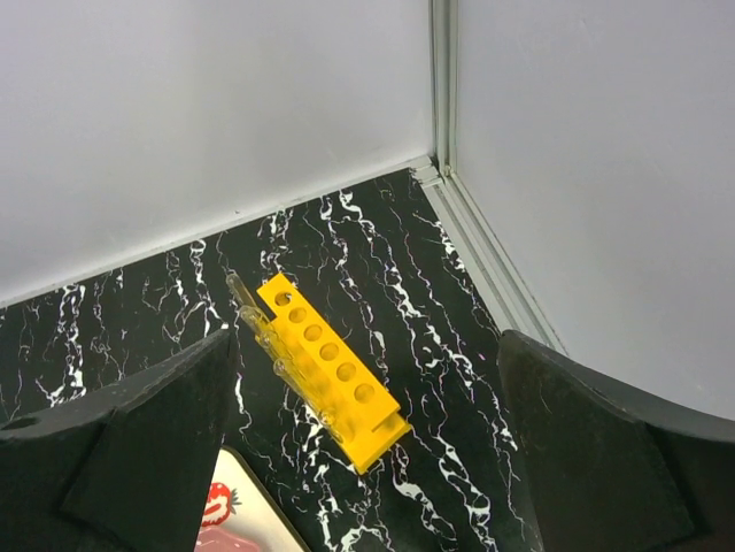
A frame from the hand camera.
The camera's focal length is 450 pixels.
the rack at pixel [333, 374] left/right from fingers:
3.9 cm to the left
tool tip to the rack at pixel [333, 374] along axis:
15.7 cm
